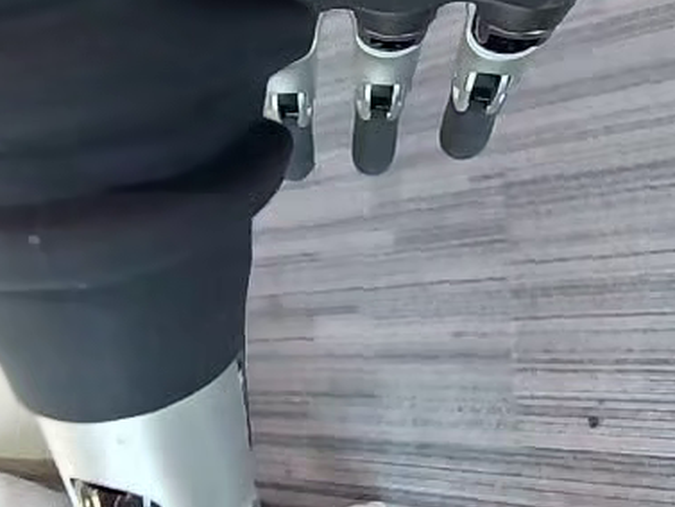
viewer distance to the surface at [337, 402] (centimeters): 62.5
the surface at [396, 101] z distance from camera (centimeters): 17.7
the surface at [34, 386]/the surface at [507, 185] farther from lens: surface at [507, 185]
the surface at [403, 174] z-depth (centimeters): 69.2
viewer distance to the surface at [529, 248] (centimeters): 60.3
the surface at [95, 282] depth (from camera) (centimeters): 5.5
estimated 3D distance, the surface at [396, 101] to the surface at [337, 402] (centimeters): 50.0
